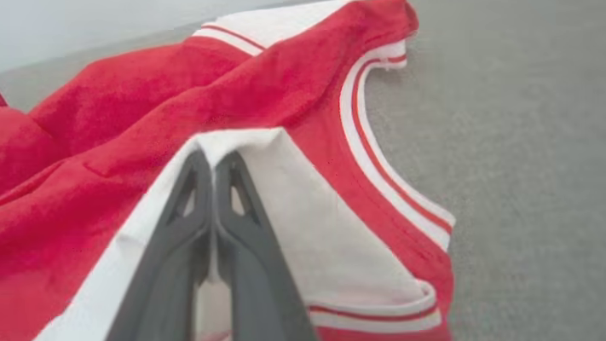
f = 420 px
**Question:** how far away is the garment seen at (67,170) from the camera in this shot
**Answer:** About 21.4 cm.

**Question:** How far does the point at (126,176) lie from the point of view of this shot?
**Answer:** Roughly 21.9 cm from the viewpoint.

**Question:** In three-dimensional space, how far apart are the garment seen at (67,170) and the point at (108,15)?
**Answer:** Approximately 43.7 cm.

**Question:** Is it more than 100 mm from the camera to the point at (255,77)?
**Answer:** Yep.

